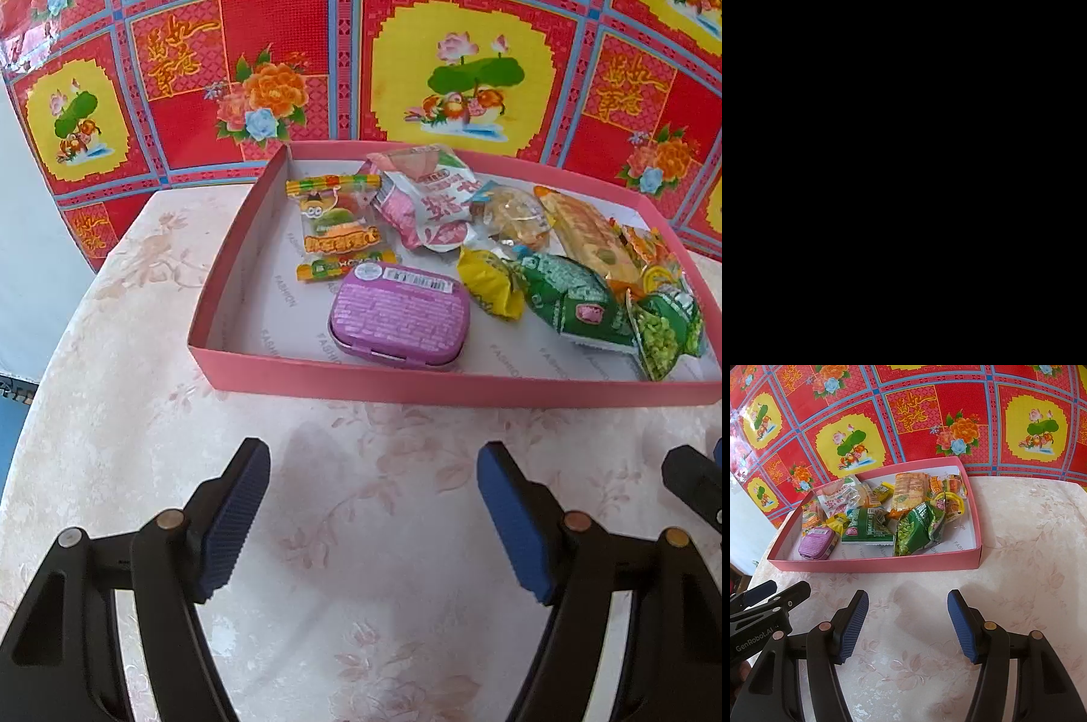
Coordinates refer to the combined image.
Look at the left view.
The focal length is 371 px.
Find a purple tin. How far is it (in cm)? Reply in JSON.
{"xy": [400, 318], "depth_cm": 15.0}
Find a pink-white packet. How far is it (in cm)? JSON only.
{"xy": [426, 198], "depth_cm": 17.0}
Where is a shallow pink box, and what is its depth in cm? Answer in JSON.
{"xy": [448, 386], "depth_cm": 13.0}
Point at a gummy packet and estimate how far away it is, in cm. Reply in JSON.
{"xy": [340, 228], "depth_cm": 17.4}
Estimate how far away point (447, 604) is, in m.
0.104
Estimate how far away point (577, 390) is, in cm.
13.0
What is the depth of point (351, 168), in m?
0.225
